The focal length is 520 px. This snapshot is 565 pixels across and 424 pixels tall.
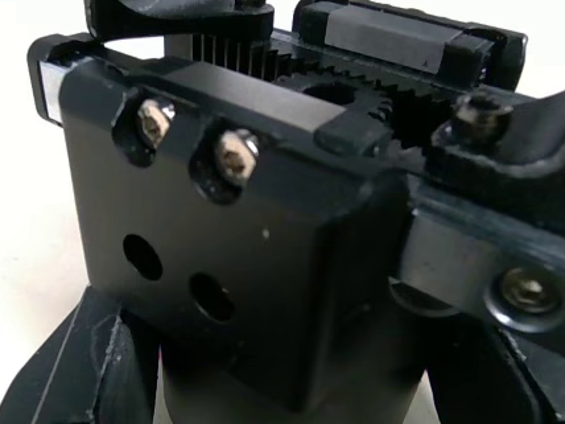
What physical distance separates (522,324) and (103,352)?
46 millimetres

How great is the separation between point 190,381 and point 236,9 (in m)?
0.055

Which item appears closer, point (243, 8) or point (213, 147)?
point (213, 147)

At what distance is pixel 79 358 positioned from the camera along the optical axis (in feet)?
0.195

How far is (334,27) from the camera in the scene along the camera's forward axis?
0.237 feet

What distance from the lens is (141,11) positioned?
0.069m

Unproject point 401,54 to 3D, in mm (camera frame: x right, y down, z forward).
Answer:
(16, -21, 70)

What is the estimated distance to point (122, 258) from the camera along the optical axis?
6.2cm

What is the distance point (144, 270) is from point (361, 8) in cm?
4.7

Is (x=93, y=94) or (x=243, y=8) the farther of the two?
(x=243, y=8)

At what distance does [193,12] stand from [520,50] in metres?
0.045

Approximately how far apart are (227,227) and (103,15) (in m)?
0.036

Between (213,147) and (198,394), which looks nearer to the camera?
(213,147)

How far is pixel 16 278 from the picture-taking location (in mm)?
114

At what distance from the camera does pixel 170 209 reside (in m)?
0.055

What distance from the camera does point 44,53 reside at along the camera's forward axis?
6.4cm

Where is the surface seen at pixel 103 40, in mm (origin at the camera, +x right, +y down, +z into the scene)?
(-24, -23, 68)

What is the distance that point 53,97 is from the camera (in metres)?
0.065

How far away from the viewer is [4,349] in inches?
3.91

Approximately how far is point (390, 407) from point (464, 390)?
0.011m

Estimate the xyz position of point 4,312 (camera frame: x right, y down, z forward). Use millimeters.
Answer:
(-60, 22, 107)
